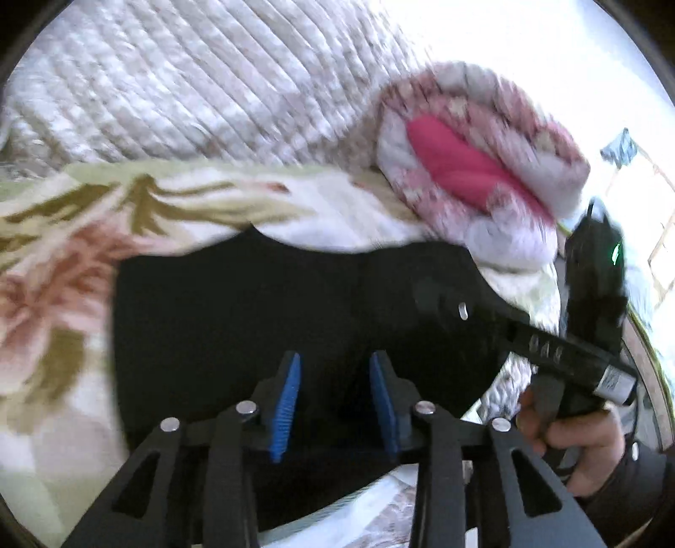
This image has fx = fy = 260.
(1) The point at (357, 276) vs the rolled pink floral duvet, which is nearer the lens? Answer 'None' if you can't see it.
Solution: point at (357, 276)
